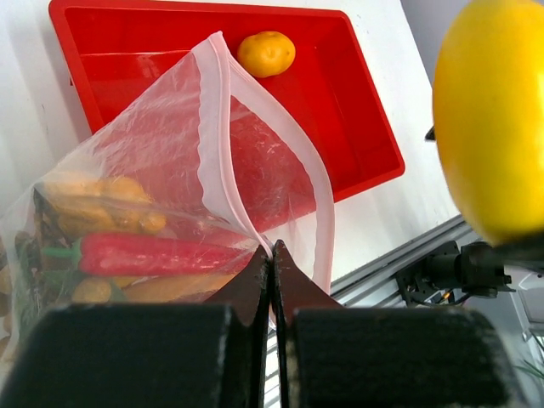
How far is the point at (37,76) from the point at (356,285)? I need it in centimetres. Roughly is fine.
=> It comes to 52 cm.
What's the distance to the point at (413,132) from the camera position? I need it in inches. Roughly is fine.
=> Around 28 in.
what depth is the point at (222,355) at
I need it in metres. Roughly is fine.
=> The camera is 0.03 m from the point at (222,355).
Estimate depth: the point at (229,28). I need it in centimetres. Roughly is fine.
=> Estimated at 45 cm.
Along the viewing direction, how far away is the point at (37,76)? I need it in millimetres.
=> About 360 mm.
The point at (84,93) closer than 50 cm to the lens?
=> Yes.
